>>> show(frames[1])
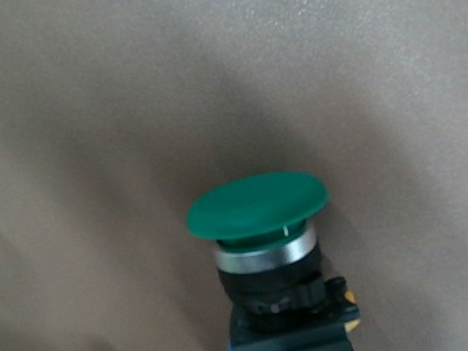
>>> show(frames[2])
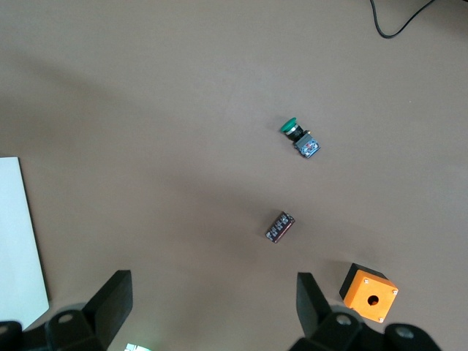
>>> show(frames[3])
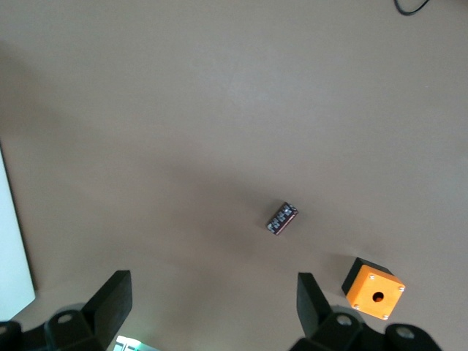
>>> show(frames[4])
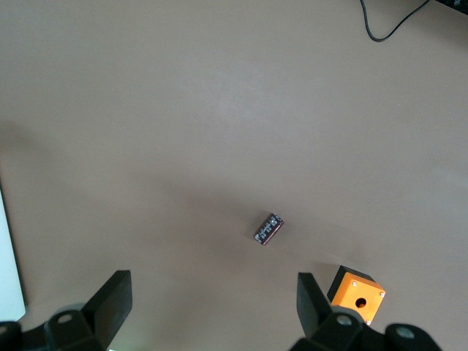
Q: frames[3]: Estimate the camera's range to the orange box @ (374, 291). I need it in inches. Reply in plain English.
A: Its depth is about 20.3 inches.
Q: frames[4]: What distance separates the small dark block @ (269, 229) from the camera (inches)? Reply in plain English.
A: I'd estimate 22.5 inches.
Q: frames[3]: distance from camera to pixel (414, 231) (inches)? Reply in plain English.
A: Depth: 21.9 inches.
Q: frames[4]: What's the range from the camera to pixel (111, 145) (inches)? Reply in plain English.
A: Somewhere near 22.5 inches.
